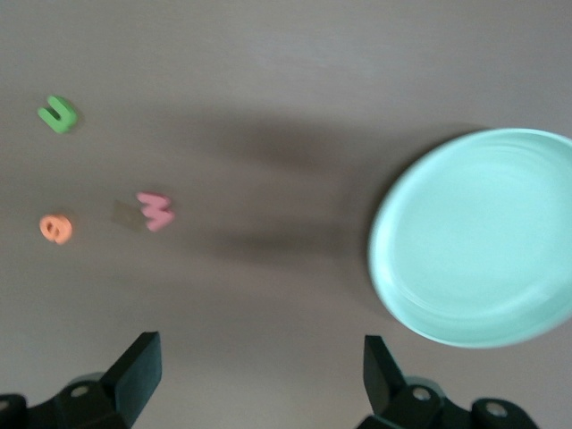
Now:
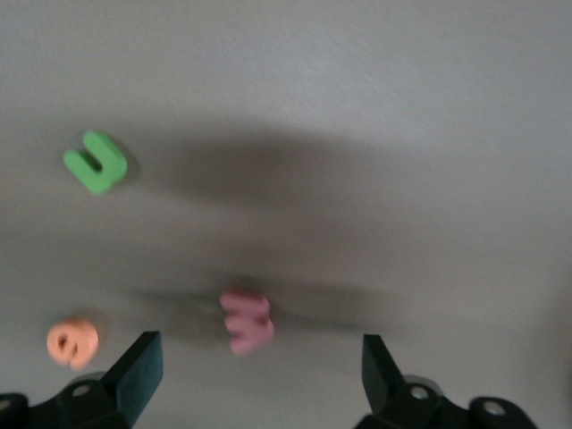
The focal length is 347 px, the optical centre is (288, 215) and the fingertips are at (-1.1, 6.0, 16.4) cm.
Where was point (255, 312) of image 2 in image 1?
[160, 205]
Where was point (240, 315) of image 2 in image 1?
[151, 207]
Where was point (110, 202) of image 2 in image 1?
[67, 137]
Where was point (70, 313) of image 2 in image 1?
[52, 210]
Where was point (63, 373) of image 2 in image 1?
[53, 247]
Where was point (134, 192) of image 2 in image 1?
[82, 132]
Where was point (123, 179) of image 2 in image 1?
[74, 124]
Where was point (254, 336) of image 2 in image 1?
[161, 219]
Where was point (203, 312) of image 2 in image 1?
[131, 206]
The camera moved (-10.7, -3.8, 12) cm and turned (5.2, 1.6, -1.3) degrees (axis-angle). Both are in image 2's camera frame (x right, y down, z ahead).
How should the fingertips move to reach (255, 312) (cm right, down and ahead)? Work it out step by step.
In image 1: (160, 205)
Lens distortion: small
Without the rotation = (160, 205) rotated by (-5.2, -1.6, 1.3) degrees = (149, 234)
Parallax in x = 149 - 255 = -106 px
Pixels from centre = 149 - 288 = -139 px
Depth = (focal length * move right - pixels from centre * move ahead) / parallax = (347 * (-10.7) - (-139) * 12) / (-106) = (-3712.9 - (-1668)) / (-106) = -2044.9 / (-106) = 19.3 cm
Right of the camera = (x - centre x) * depth / focal length = (255 - 288) * 19.3 / 347 = -1.8 cm
Down from the camera = (y - centre y) * depth / focal length = (312 - 215) * 19.3 / 347 = 5.4 cm
From the fingertips = (right, down, depth) - fingertips = (-1.8, 5.4, 19.3) - (-1.1, 6.0, 16.4) = (-0.7, -0.6, 2.9) cm
If I closed now, would that point be between the fingertips? no
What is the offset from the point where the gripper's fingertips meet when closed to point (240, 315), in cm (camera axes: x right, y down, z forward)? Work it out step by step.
In image 1: (151, 207)
Lens distortion: small
Without the rotation = (151, 207) rotated by (-5.2, -1.6, 1.3) degrees = (139, 235)
Parallax in x = 139 - 240 = -101 px
Pixels from centre = 139 - 288 = -149 px
Depth = (focal length * move right - pixels from centre * move ahead) / parallax = (347 * (-10.7) - (-149) * 12) / (-101) = (-3712.9 - (-1788)) / (-101) = -1924.9 / (-101) = 19.1 cm
Right of the camera = (x - centre x) * depth / focal length = (240 - 288) * 19.1 / 347 = -2.6 cm
Down from the camera = (y - centre y) * depth / focal length = (315 - 215) * 19.1 / 347 = 5.5 cm
From the fingertips = (right, down, depth) - fingertips = (-2.6, 5.5, 19.1) - (-1.1, 6.0, 16.4) = (-1.5, -0.5, 2.7) cm
If I closed now, would that point be between the fingertips? no
